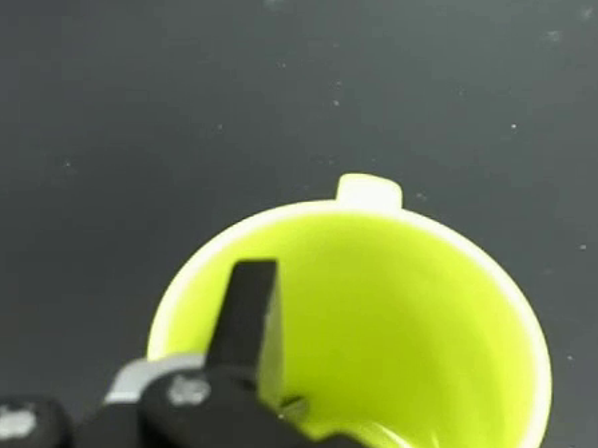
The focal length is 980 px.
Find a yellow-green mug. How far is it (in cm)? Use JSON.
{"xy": [418, 365], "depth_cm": 26.3}
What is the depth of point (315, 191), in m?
0.367
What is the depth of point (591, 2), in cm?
47.2
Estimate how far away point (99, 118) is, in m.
0.379
